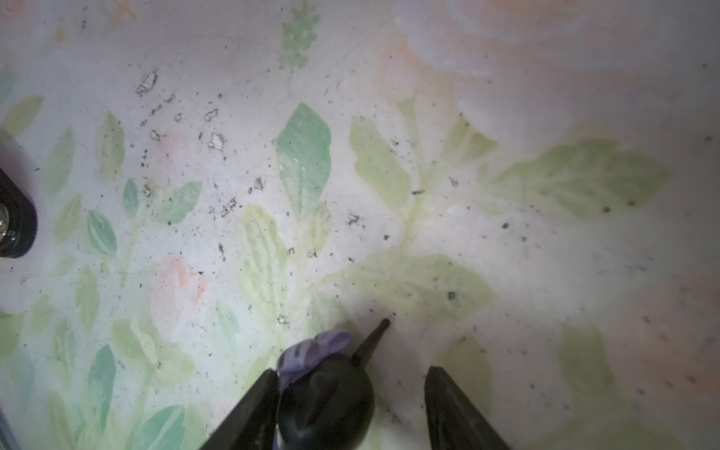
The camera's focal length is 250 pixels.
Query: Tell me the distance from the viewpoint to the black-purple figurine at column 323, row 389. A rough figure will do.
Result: The estimated depth of the black-purple figurine at column 323, row 389 from the camera is 8 cm.
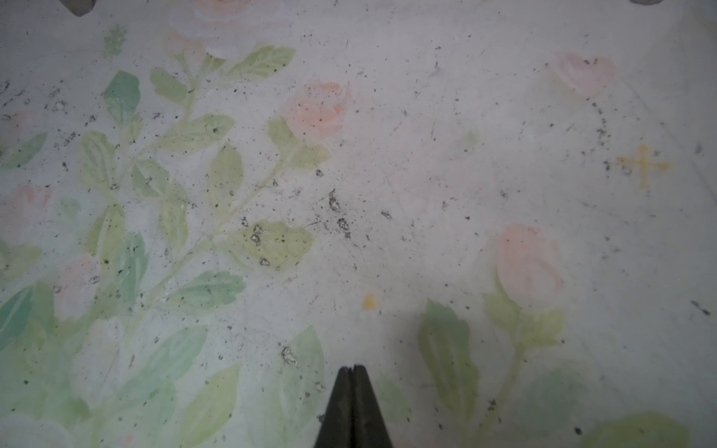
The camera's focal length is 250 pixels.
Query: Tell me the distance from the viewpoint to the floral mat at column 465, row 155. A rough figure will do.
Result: The estimated depth of the floral mat at column 465, row 155 from the camera is 16 cm.
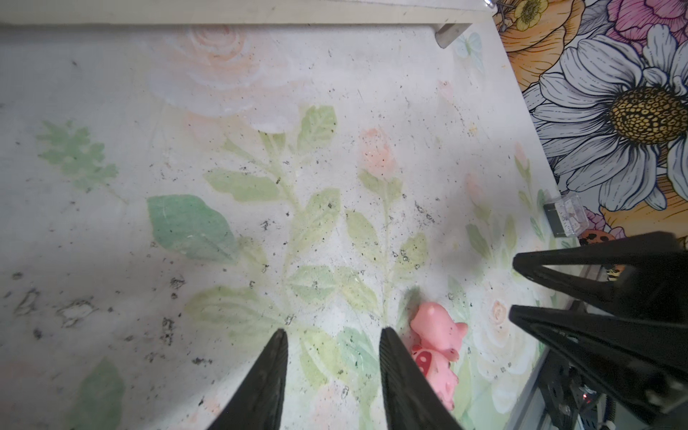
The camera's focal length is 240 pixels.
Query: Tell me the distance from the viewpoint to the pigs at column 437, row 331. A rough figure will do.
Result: The estimated depth of the pigs at column 437, row 331 from the camera is 19 cm.
